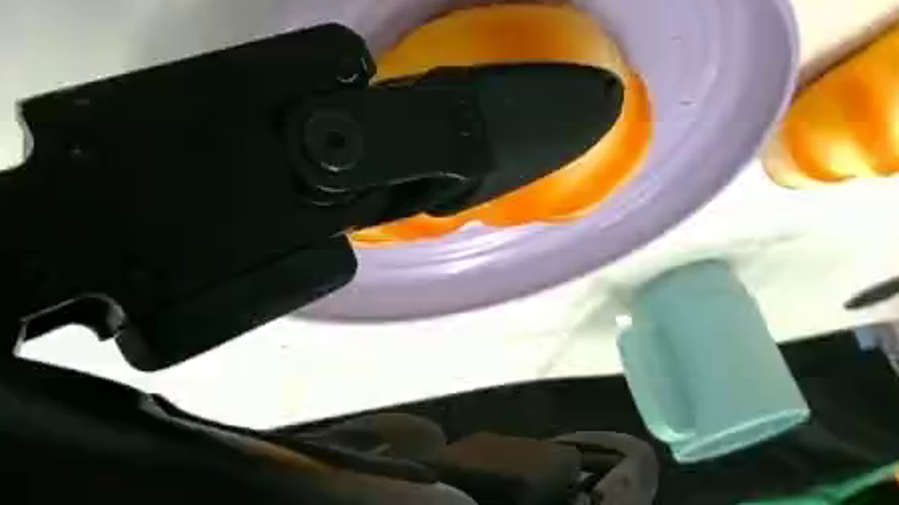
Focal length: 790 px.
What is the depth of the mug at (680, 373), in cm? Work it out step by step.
Real size ≈ 8.2 cm
Opposite edges: (634, 397), (766, 331)
Size in pixels = √((766 − 634)² + (397 − 331)²) = 148 px
Depth = focal length × real size ÷ size in pixels = 790 × 8.2 ÷ 148 = 43.8 cm
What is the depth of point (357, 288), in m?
0.31
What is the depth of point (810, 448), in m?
0.96
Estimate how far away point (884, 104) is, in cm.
27.5
